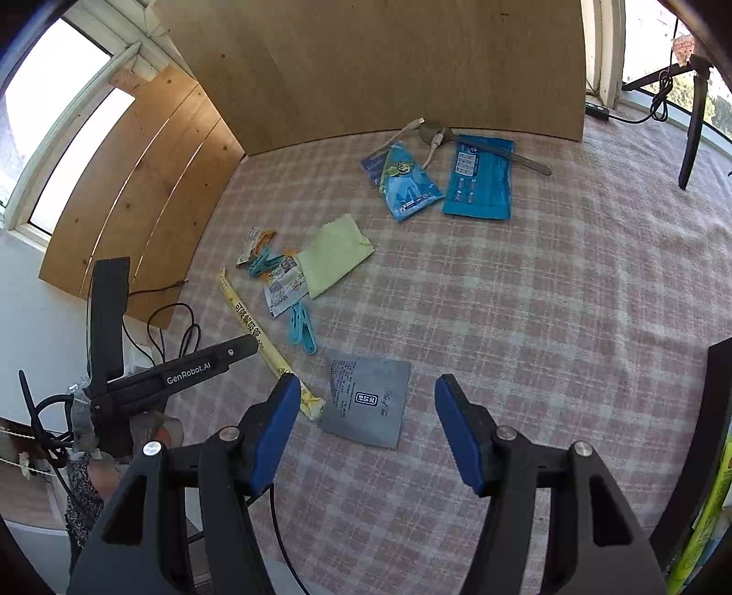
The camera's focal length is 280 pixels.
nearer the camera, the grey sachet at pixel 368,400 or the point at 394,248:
grey sachet at pixel 368,400
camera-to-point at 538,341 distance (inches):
8
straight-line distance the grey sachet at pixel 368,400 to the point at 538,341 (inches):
6
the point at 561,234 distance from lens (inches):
8
